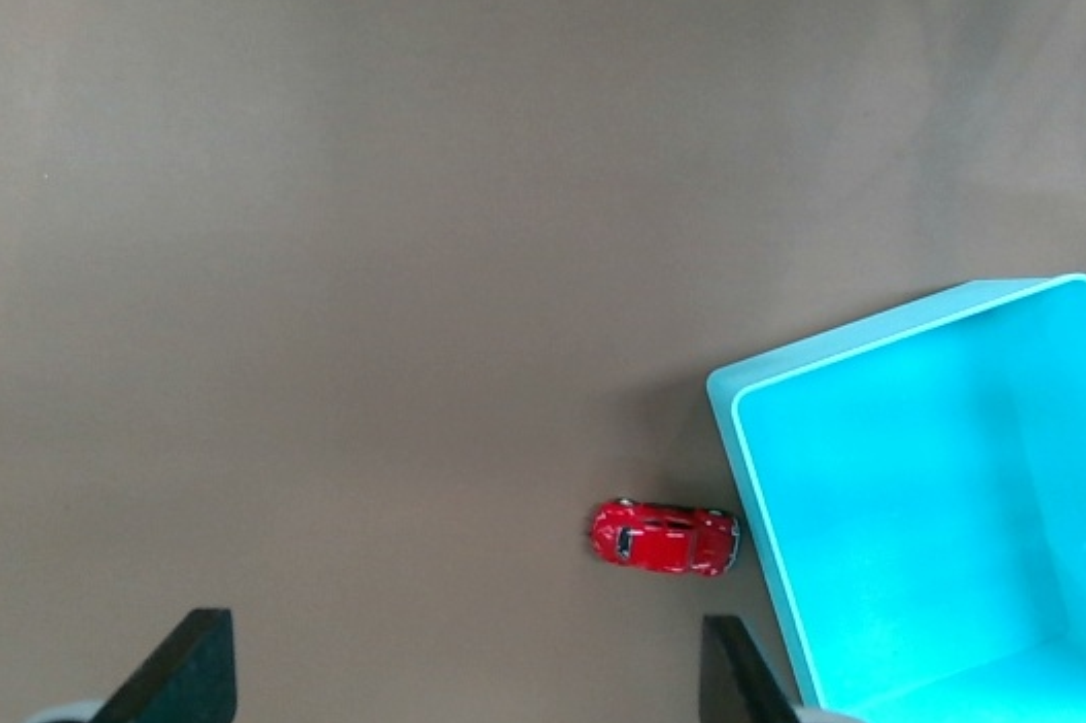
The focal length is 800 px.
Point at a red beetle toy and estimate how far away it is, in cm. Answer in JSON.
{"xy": [639, 534], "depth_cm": 57.1}
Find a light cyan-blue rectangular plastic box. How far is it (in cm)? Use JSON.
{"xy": [932, 456], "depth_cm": 60.3}
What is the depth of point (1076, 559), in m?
0.590
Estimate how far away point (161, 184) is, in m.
0.549
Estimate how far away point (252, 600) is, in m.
0.598
